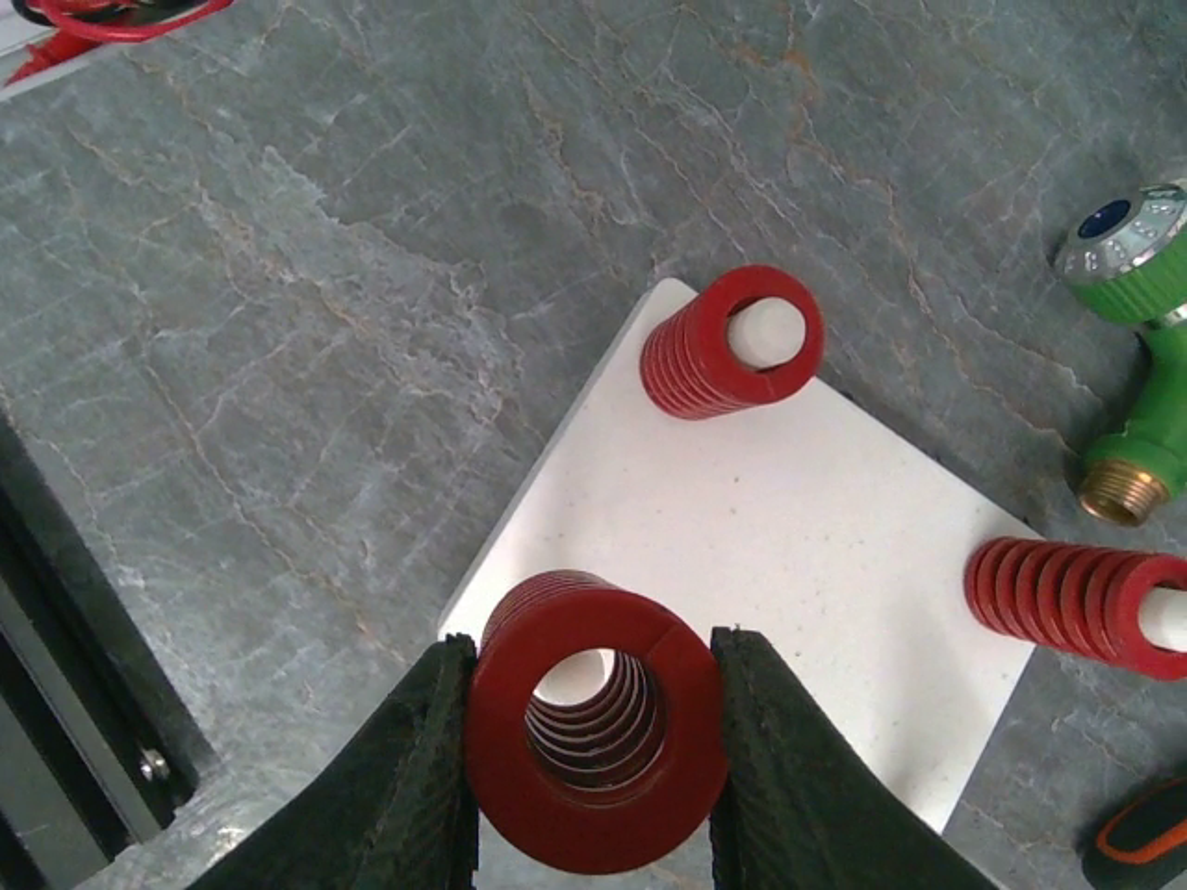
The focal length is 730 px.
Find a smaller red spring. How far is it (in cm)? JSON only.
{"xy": [727, 343], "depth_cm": 15.8}
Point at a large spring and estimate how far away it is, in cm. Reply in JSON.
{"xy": [557, 649], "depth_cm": 8.6}
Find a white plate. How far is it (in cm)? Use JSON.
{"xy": [779, 538], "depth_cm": 21.2}
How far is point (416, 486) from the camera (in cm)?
20.4
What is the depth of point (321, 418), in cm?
20.1
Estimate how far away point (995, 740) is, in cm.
23.5
